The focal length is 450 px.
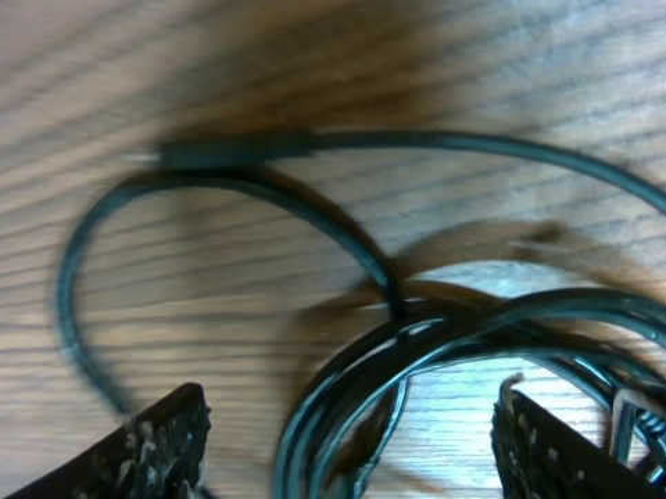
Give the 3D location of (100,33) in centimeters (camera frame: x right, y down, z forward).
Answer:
(-5.2, -4.8, 10.3)

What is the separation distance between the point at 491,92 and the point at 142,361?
13.1 cm

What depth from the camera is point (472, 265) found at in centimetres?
11.5

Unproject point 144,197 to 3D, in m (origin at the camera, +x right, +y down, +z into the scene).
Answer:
(-0.049, -0.014, 0.121)

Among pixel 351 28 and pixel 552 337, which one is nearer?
pixel 351 28

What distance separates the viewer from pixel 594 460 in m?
0.061

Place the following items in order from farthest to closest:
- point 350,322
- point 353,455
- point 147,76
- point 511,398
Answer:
point 353,455 > point 350,322 > point 147,76 > point 511,398

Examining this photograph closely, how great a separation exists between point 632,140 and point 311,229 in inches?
3.02

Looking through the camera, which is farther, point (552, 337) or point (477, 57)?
point (552, 337)

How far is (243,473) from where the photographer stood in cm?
16.9

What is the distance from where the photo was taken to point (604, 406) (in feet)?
0.417

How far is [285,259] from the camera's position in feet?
0.403

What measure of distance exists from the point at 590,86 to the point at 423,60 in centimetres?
3.5

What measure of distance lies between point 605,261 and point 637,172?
0.023 m

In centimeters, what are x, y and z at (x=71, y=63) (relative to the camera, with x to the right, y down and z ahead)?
(-6.1, -4.4, 10.7)

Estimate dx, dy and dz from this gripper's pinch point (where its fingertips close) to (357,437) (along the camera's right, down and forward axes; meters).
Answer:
(0.004, 0.028, 0.053)

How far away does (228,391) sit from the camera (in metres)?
0.150

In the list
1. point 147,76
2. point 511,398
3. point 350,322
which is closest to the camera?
point 511,398

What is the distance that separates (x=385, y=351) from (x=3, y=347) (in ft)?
0.424

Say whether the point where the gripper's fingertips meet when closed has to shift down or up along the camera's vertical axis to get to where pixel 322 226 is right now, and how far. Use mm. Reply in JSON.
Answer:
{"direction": "up", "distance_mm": 40}

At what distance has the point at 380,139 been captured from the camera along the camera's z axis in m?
0.103

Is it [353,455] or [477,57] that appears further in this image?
[353,455]

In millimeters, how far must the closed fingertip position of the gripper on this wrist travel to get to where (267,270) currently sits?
47

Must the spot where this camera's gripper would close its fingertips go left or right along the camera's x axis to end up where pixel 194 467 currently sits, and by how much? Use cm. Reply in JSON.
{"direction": "left", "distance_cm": 3.1}

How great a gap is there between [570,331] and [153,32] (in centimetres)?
12.7

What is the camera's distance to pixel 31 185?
0.124m

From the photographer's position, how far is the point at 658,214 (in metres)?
0.101
